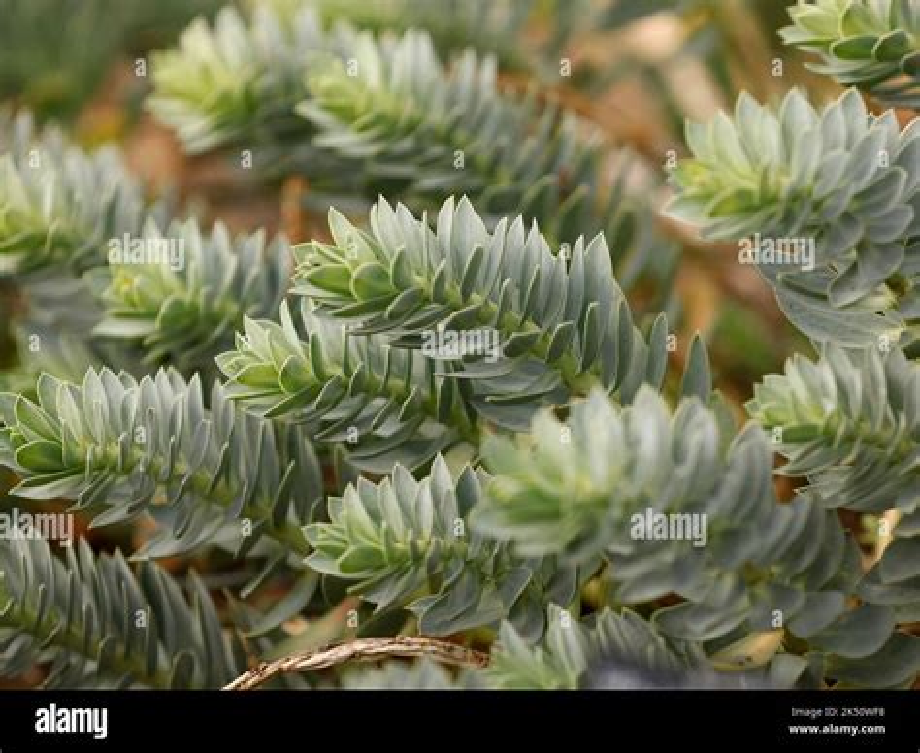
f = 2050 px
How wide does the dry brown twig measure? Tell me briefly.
Around 5 millimetres, I'd say.
